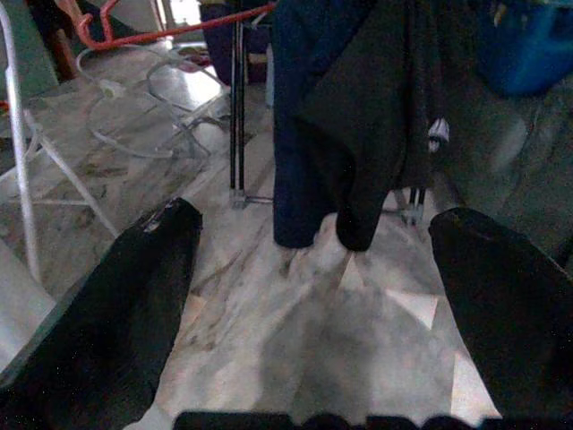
Q: Measure the straight-line distance from the surface at (x=232, y=237) to the surface at (x=245, y=213). Use cm. Leave out the unit.
A: 11.3
Q: Seen from the camera, which is farther off, the surface at (x=212, y=159) or the surface at (x=205, y=300)?
A: surface at (x=212, y=159)
Q: What is the Euclidean distance between the surface at (x=205, y=300) and the surface at (x=229, y=217) (cm)? Leave out the unit.
A: 31.7
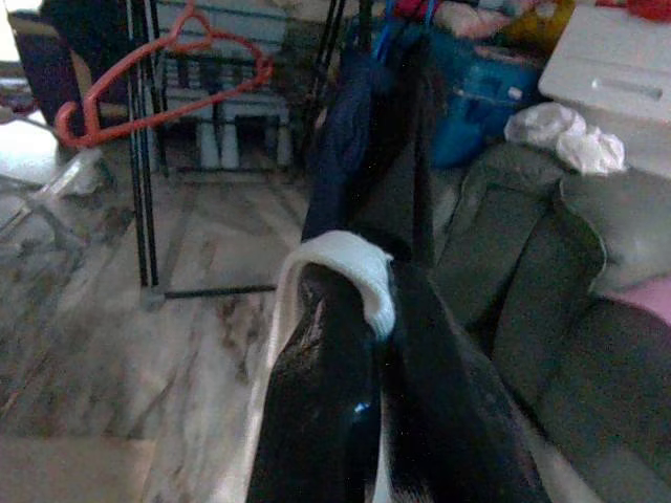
Q: Measure the straight-line distance from the surface at (x=635, y=275) to the surface at (x=118, y=358). Use cm. Leave out the unit.
A: 103.8
Q: Seen from the camera, which is farther off, the surface at (x=350, y=110) or the surface at (x=635, y=275)?
A: surface at (x=635, y=275)
Q: What is the Euclidean distance between the surface at (x=44, y=337) and the surface at (x=547, y=418) (cm)? Leave out the unit.
A: 110.9
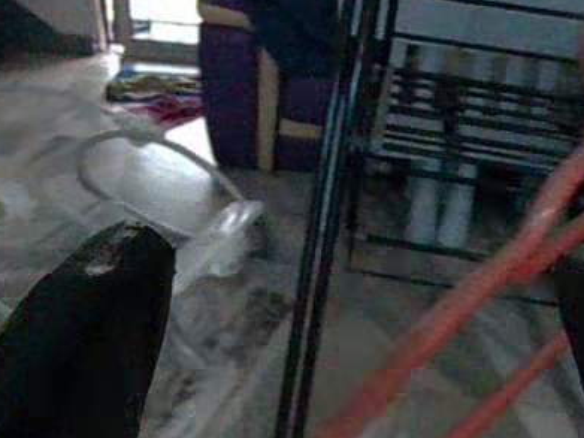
Q: Measure the straight-line distance from the surface at (x=356, y=54) to the surface at (x=15, y=323). Use cm. Leave out the unit.
A: 64.3
Q: Seen from the camera, which is farther off, the surface at (x=193, y=343) or the surface at (x=82, y=341)?
A: surface at (x=193, y=343)
Q: What is the Euclidean distance between the surface at (x=193, y=343) and the surface at (x=254, y=341) (cm)? Leave out the unit.
A: 11.0
